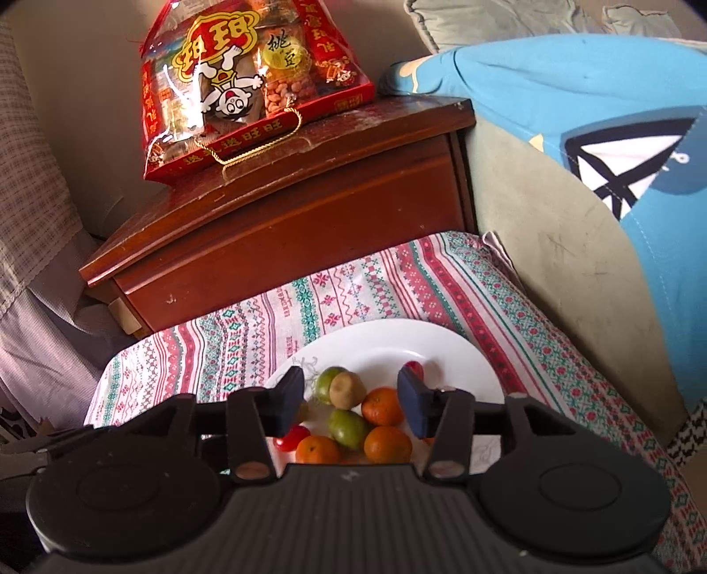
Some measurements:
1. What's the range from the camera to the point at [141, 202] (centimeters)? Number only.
65.9
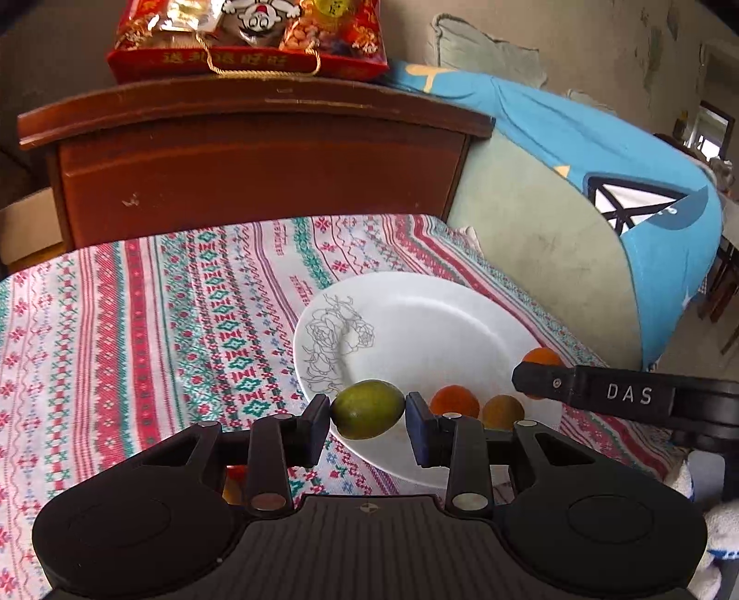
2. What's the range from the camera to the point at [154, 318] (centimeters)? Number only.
22.3
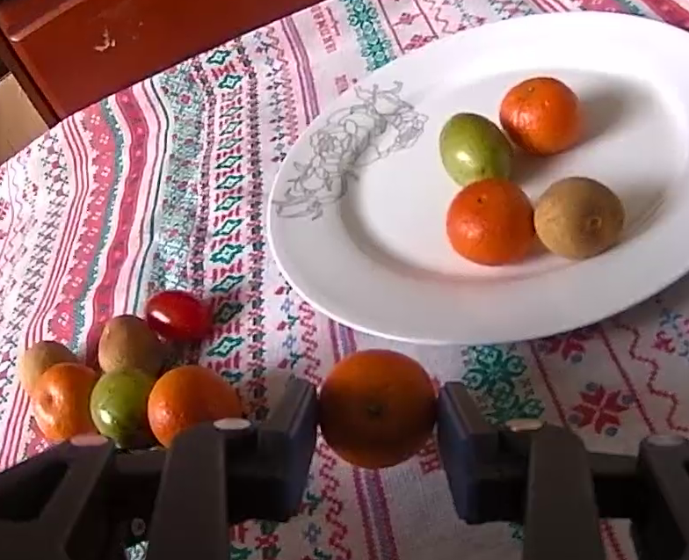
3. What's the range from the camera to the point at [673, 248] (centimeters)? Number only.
18.3
